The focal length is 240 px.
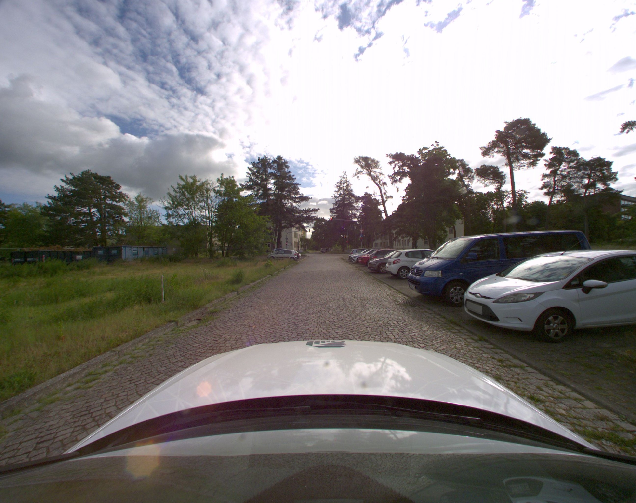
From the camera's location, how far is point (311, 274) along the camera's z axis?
46.2 ft

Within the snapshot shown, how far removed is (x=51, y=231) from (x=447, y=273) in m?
64.7

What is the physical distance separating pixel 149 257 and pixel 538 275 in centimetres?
2783

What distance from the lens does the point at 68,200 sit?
46.7 meters

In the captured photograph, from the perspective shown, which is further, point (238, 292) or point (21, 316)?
point (238, 292)

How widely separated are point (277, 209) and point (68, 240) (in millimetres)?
41866

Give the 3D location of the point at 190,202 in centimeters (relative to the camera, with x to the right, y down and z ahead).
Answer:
(-1554, -553, 2808)

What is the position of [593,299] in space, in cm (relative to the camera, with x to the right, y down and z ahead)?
(459, 82, 403)

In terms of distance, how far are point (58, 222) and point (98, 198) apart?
901 cm

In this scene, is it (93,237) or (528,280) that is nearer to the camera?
(528,280)

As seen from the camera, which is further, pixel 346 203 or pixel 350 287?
pixel 346 203

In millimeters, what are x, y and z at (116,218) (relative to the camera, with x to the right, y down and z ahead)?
(-49555, -7364, 57306)

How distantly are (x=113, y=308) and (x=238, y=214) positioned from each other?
21371 millimetres

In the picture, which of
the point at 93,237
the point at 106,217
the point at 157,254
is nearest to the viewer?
the point at 157,254

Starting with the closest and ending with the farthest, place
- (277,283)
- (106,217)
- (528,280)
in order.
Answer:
(528,280) < (277,283) < (106,217)

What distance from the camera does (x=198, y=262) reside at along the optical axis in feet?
77.8

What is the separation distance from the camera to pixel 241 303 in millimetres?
7105

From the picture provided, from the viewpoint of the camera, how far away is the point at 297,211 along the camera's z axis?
53.6 meters

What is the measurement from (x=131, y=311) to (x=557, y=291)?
860cm

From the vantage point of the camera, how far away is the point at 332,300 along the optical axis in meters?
7.15

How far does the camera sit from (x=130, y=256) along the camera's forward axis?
2217cm

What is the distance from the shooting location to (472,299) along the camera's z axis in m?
4.85

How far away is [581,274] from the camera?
4995mm
